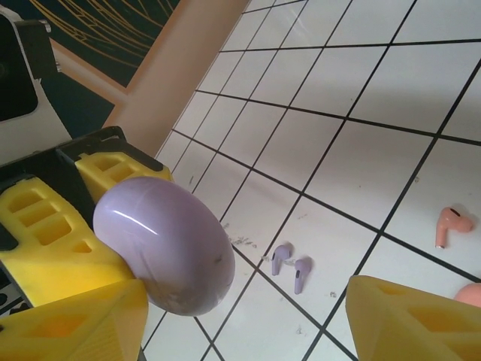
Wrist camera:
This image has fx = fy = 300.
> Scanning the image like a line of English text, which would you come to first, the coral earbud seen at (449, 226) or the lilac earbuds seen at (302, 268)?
the lilac earbuds
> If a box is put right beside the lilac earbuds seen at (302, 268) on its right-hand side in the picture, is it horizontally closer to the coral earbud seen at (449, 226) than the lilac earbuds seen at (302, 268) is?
yes
